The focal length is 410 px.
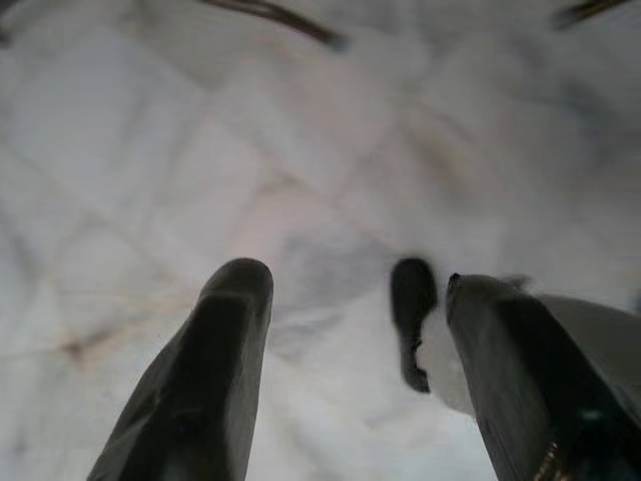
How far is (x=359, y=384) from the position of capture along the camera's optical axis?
62.8 centimetres

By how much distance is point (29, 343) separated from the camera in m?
0.75

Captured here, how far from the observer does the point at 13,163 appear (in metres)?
0.80

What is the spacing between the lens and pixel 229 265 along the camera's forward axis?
0.10 metres

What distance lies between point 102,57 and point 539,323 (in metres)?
0.94

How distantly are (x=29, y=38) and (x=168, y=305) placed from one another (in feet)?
2.05

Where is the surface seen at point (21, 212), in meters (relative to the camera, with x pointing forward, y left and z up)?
(0.788, 0.593, 0.052)

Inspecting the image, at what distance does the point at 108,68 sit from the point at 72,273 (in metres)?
0.40

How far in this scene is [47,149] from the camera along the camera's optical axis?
795mm

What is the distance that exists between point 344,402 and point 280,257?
248 millimetres

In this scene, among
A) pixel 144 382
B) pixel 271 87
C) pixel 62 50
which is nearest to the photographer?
pixel 144 382

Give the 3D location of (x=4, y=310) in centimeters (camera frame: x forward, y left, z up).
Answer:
(76.9, 61.1, -13.5)

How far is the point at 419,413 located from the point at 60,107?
870 millimetres

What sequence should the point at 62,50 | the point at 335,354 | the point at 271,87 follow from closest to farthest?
the point at 335,354 < the point at 271,87 < the point at 62,50

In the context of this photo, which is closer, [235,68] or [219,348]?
[219,348]

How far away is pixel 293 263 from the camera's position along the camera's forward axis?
648mm

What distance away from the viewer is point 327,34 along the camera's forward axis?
651 mm

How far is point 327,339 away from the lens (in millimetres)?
637

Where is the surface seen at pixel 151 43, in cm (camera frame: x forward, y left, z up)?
(78.4, 33.5, 38.1)

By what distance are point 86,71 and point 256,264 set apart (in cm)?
89.9

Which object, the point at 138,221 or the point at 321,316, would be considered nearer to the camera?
the point at 321,316

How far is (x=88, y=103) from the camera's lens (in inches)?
31.21

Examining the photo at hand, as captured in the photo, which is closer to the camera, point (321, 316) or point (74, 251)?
point (321, 316)
